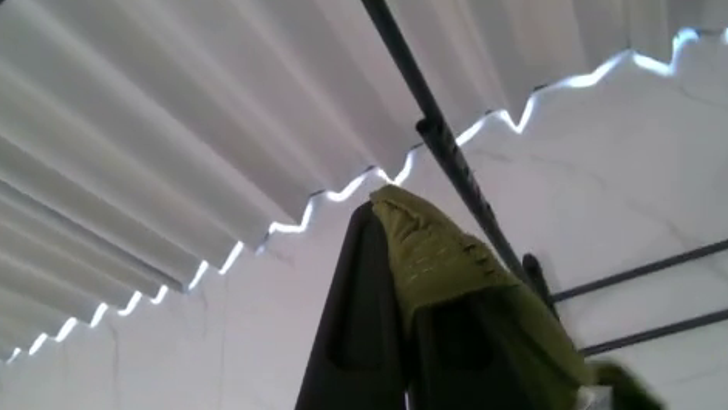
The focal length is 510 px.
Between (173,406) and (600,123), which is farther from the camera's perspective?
(173,406)

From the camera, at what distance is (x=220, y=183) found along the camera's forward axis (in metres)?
1.608

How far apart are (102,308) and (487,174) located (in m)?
1.631

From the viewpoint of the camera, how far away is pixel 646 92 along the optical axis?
1392 mm

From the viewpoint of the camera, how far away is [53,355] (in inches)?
81.75

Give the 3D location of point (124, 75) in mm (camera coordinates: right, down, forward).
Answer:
(-606, -328, 1257)

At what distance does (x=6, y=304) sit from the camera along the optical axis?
75.02 inches

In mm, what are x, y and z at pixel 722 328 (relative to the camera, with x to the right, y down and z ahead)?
(724, 251, 1021)

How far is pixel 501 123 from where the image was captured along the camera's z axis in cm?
157.5

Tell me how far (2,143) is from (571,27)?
157.0 cm

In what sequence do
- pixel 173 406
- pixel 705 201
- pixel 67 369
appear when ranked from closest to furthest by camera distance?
1. pixel 705 201
2. pixel 173 406
3. pixel 67 369

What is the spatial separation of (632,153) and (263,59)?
99.0 centimetres

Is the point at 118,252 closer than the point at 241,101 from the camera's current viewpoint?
No

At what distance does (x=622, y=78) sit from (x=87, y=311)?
2.118m

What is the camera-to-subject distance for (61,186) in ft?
4.816

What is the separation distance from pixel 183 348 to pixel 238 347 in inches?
10.34

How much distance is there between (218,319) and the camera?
1722 mm

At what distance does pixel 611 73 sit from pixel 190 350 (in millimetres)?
1606

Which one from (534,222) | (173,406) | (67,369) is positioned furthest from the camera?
(67,369)

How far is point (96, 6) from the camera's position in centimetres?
114.6

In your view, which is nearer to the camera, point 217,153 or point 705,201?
point 705,201

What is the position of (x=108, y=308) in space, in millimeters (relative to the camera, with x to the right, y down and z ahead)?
(-1070, 437, 2042)

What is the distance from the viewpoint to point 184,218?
167.4 centimetres
